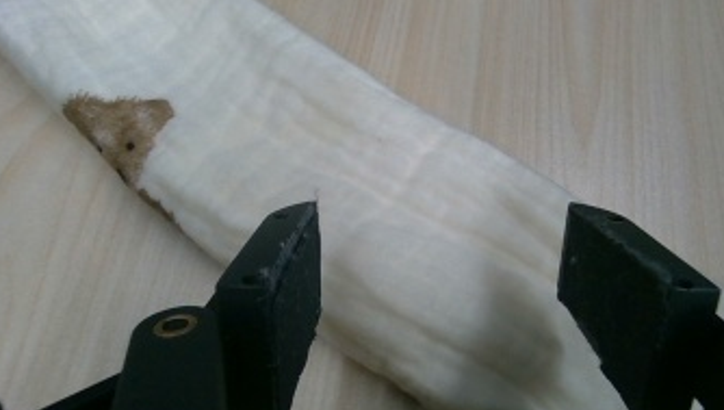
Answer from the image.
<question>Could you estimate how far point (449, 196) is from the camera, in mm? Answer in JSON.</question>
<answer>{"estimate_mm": 143}</answer>
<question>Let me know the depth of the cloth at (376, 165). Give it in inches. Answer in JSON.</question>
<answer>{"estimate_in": 5.8}</answer>
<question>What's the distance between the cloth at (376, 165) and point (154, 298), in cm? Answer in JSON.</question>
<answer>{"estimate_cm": 7.4}</answer>
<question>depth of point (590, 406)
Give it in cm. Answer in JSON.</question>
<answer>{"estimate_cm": 9.7}</answer>
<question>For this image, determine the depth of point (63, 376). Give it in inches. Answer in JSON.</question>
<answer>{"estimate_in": 5.0}</answer>
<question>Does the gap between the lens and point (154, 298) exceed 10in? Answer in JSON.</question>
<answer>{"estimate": false}</answer>
